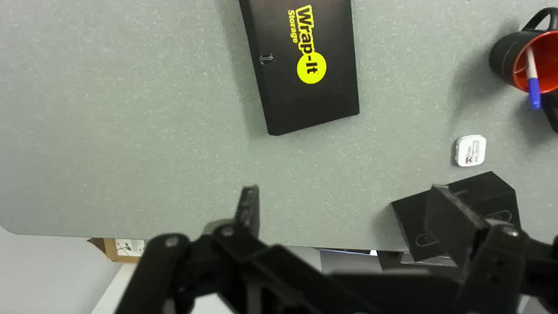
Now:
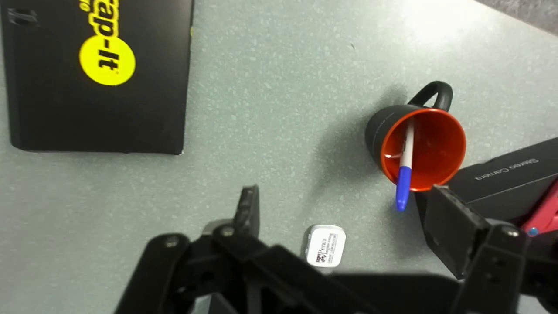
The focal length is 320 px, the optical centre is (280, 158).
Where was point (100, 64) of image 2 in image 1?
[308, 72]
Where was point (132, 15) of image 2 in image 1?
[320, 35]
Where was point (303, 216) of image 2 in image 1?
[449, 133]
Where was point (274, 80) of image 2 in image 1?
[413, 44]
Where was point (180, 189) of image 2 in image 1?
[358, 137]
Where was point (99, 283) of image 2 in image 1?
[315, 210]
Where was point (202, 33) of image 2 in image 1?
[357, 29]
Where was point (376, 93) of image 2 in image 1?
[493, 28]
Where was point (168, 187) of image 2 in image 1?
[350, 138]
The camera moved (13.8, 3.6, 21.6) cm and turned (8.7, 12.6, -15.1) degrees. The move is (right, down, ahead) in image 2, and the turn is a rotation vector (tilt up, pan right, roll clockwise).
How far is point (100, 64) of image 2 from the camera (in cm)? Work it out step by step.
In image 1: (308, 72)
Lens distortion: small
Without the rotation = (308, 72) rotated by (-8.7, -12.6, 15.1) degrees = (253, 123)
Parallax in x = 253 - 100 = 153 px
Pixels from centre = 253 - 280 = -27 px
Depth = (focal length * move right - pixels from centre * move ahead) / parallax = (320 * 13.8 - (-27) * 21.6) / 153 = (4416 - (-583.2)) / 153 = 4999.2 / 153 = 32.7 cm
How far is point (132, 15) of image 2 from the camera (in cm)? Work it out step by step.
In image 1: (320, 35)
Lens distortion: small
Without the rotation = (320, 35) rotated by (-8.7, -12.6, 15.1) degrees = (273, 94)
Parallax in x = 273 - 132 = 141 px
Pixels from centre = 273 - 280 = -7 px
Depth = (focal length * move right - pixels from centre * move ahead) / parallax = (320 * 13.8 - (-7) * 21.6) / 141 = (4416 - (-151.2)) / 141 = 4567.2 / 141 = 32.4 cm
